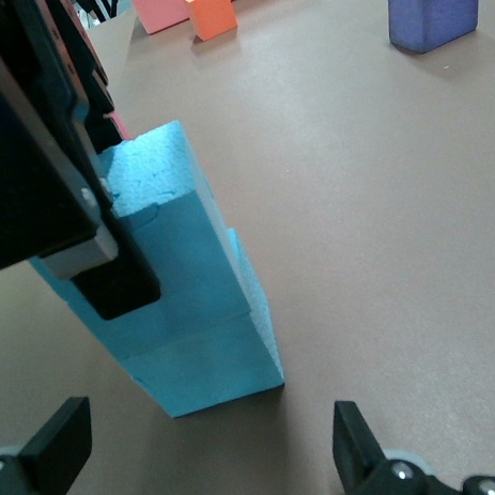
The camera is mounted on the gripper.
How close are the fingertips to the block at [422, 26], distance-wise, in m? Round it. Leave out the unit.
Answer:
0.39
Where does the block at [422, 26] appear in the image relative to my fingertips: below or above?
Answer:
above
